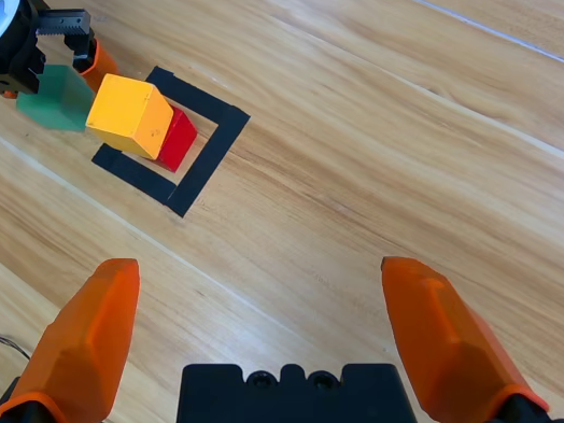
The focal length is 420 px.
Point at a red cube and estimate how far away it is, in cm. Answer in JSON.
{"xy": [181, 137], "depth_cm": 33.5}
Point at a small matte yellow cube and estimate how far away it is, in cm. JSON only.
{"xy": [130, 115], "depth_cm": 28.0}
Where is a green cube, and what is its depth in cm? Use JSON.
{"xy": [61, 104], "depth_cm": 34.0}
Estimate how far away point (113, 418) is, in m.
0.328
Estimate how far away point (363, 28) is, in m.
0.348
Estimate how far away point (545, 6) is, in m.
0.327
